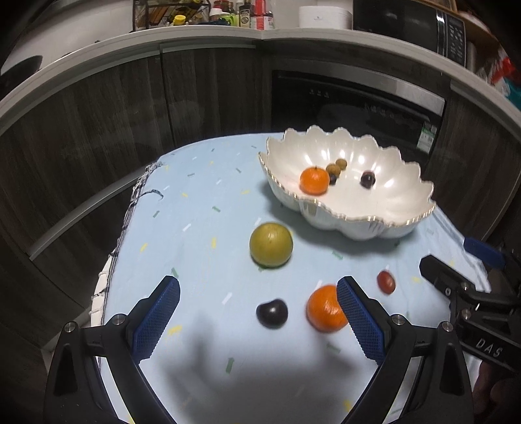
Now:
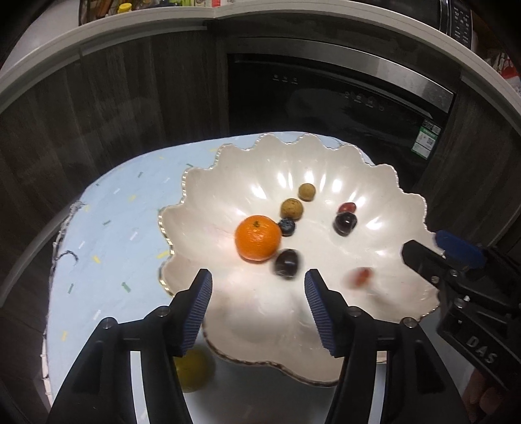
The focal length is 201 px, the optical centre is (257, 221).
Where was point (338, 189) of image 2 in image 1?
[362, 162]
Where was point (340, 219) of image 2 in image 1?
[364, 177]
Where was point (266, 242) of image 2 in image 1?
[321, 180]
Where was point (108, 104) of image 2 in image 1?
[179, 96]
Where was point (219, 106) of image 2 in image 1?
[263, 113]
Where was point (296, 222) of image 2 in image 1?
[336, 178]
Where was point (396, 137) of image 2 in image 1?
[404, 137]
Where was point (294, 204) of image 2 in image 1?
[335, 167]
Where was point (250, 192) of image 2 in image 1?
[305, 160]
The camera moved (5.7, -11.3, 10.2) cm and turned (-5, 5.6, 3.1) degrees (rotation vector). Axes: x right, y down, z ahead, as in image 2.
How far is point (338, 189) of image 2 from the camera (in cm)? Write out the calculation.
In image 1: (362, 162)
Lens distortion: too large to triangulate
Depth ≈ 26.1 cm
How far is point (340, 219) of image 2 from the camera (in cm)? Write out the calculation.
In image 1: (364, 177)
Lens distortion: too large to triangulate
Depth ≈ 21.9 cm
